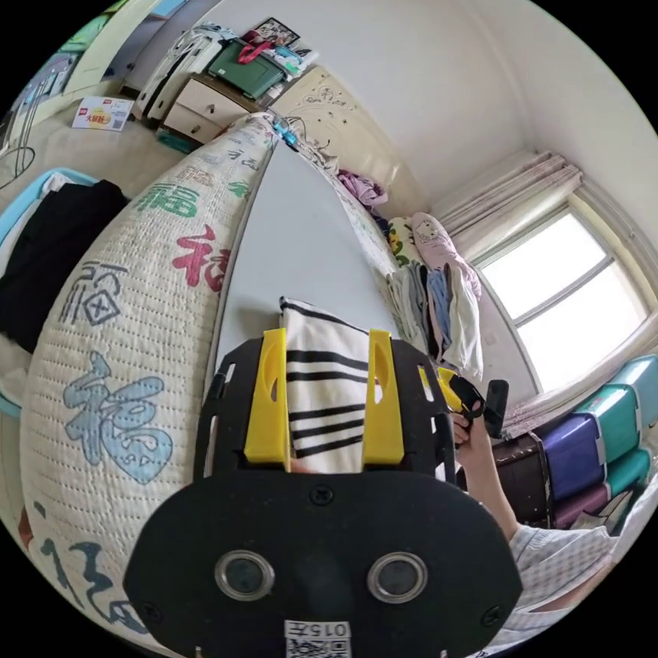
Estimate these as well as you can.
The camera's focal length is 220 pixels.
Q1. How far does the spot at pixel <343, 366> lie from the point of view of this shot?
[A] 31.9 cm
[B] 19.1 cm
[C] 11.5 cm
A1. [A]

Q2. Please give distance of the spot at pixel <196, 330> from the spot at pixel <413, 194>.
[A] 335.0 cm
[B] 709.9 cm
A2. [A]

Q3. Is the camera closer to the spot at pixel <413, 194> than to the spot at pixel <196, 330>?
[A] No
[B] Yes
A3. [A]

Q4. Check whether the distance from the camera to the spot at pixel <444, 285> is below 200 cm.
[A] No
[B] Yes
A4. [B]

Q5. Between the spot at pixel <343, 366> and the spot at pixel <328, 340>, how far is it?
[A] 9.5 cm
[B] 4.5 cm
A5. [B]

